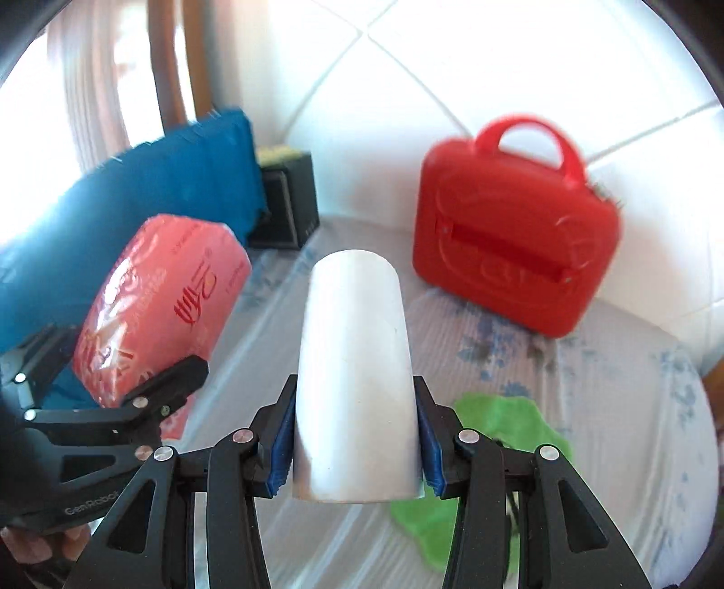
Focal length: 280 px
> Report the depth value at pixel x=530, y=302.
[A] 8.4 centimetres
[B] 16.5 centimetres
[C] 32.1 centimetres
C
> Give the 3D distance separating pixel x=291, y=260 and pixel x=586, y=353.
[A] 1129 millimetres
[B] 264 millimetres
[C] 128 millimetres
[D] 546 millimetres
D
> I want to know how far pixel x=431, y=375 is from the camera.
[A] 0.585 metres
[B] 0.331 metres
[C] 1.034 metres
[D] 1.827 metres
B
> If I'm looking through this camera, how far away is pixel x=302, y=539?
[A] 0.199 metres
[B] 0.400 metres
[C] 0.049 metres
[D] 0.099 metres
A
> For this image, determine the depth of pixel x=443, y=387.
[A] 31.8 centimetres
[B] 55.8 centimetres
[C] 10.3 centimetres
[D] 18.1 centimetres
A
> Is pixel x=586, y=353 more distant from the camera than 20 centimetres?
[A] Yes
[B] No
A
